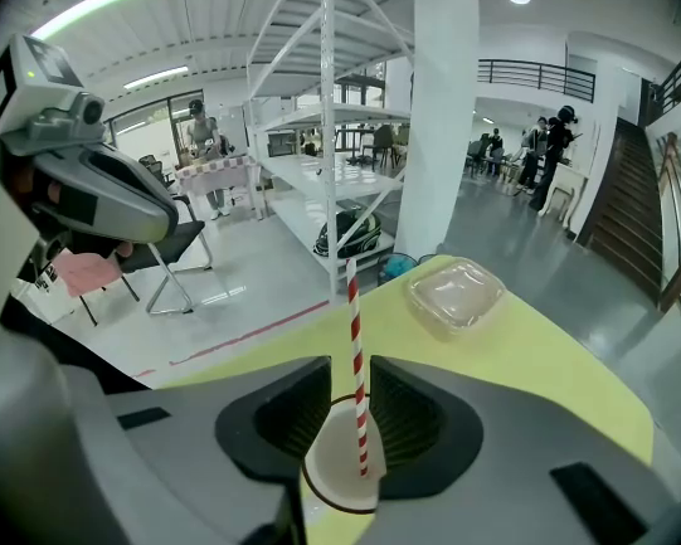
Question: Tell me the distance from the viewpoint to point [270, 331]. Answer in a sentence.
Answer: Its depth is about 1.047 m.

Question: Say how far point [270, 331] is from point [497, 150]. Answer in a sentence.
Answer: I'd say 6.133 m.

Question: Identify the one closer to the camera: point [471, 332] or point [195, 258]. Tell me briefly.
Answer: Point [471, 332], it seems.

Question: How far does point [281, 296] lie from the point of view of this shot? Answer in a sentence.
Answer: That's 1.252 m.

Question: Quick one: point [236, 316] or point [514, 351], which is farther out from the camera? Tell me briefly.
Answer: point [236, 316]

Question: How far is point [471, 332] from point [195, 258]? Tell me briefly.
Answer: ~2.066 m

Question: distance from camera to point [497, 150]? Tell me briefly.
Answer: 3.443 m or so.

